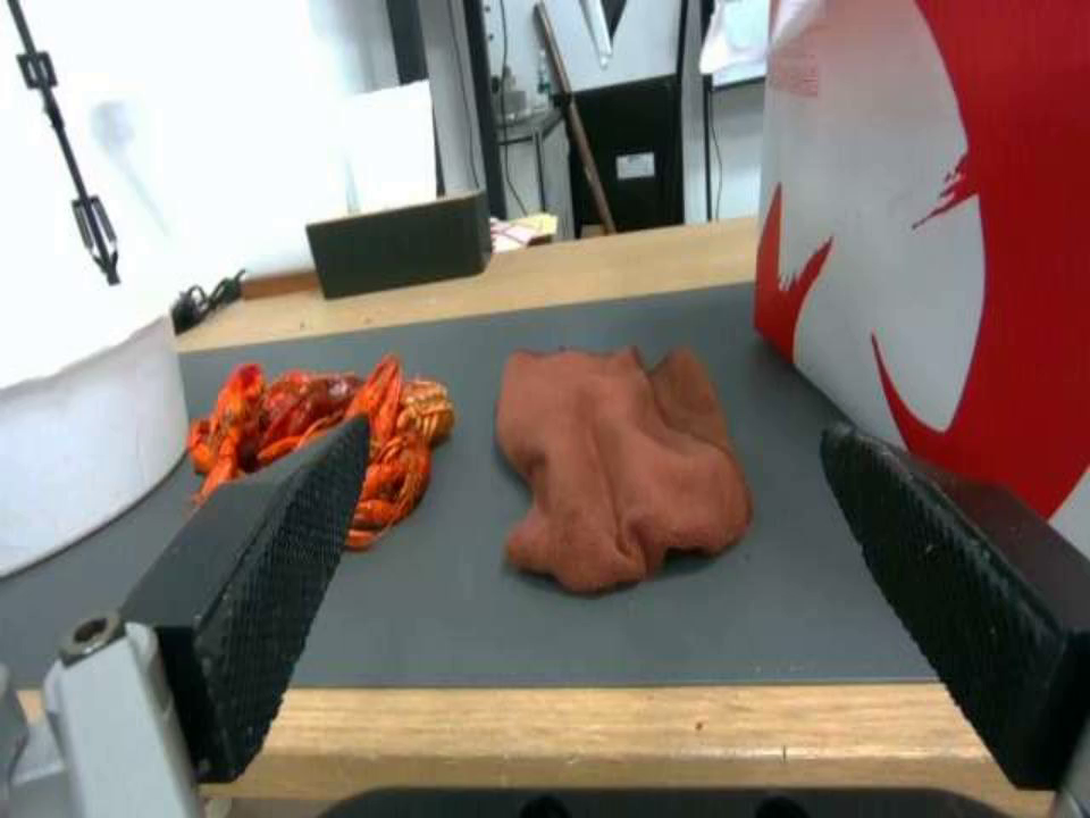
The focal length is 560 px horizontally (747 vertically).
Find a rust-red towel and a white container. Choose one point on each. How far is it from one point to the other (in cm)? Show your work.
Rust-red towel: pixel (618, 459), depth: about 28.9 cm
White container: pixel (81, 419), depth: about 35.6 cm
Gap across the image: about 33.8 cm
Depth gap = 35.6 - 28.9 = 6.7 cm
Straight-line distance = sqrt(gap across the image^2 + depth gap^2) = sqrt(33.8^2 + 6.7^2) = 34.5 cm
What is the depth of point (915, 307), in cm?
25.9
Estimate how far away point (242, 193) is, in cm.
82.6
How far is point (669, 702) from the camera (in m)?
0.210
